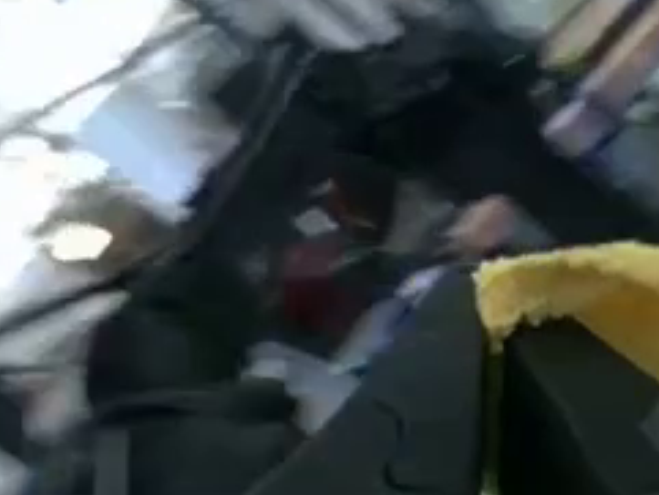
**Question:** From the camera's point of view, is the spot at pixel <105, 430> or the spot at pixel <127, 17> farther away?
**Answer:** the spot at pixel <127, 17>

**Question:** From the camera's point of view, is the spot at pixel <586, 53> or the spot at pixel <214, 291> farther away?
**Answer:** the spot at pixel <586, 53>

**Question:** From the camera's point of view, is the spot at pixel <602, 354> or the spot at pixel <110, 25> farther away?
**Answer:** the spot at pixel <110, 25>

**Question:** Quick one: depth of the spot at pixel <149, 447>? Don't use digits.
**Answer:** twenty-nine centimetres

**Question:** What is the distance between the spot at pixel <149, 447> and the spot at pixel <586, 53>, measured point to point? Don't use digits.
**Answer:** one hundred fifty centimetres

